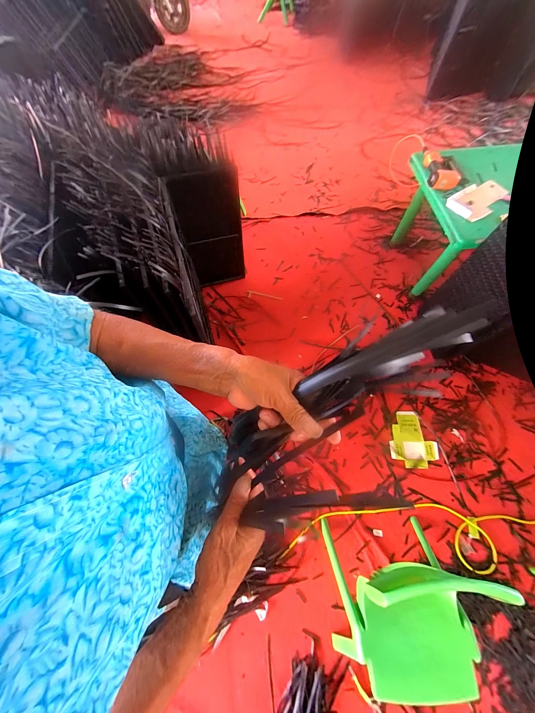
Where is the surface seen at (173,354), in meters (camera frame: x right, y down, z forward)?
(-0.102, -0.003, 0.274)

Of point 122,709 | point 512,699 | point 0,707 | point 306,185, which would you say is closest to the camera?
point 0,707

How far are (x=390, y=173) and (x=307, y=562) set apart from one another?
7.924 ft

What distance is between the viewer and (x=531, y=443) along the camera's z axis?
1.11 meters

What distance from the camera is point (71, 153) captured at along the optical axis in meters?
0.88

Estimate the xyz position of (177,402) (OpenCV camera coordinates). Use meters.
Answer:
(-0.138, 0.071, 0.391)

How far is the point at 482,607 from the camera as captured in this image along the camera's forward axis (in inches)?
36.29

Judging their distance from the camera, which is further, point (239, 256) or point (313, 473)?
point (239, 256)

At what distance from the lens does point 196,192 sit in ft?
3.33

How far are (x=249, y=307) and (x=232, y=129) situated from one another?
72.12 inches

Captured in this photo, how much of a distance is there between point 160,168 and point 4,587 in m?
1.18

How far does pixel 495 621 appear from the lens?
892 mm

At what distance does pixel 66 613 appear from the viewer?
0.14 metres

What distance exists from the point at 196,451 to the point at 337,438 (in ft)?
0.60

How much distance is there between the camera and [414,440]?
1.12 m

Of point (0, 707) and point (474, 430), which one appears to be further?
point (474, 430)

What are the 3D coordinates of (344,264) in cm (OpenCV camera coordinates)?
(47.3, -56.0, 154.2)

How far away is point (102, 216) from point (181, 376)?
754 millimetres

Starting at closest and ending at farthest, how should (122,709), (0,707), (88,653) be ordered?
(0,707), (88,653), (122,709)

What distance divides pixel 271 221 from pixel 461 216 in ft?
3.60

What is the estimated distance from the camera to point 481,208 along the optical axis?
1027mm

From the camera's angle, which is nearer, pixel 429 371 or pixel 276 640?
pixel 276 640

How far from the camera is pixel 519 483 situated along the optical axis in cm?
105.3
